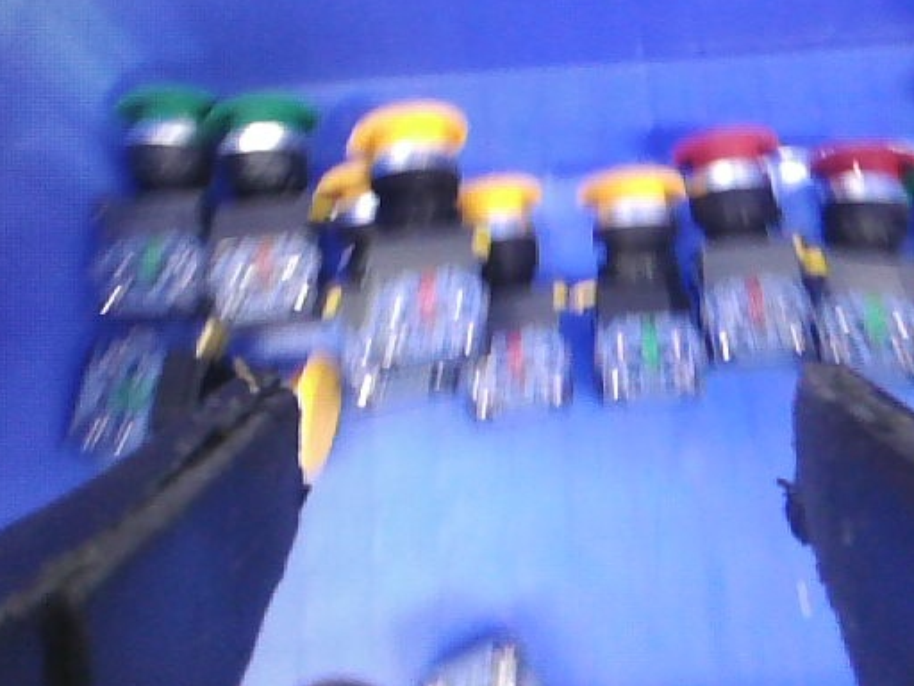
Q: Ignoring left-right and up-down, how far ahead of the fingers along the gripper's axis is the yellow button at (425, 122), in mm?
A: 169 millimetres
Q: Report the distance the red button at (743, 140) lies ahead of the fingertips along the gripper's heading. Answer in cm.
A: 18.9 centimetres
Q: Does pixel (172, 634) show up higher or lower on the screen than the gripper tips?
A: Lower
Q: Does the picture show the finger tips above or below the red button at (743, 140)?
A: Below
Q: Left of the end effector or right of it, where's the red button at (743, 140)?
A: Right
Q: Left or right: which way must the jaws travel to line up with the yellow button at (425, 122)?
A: Left
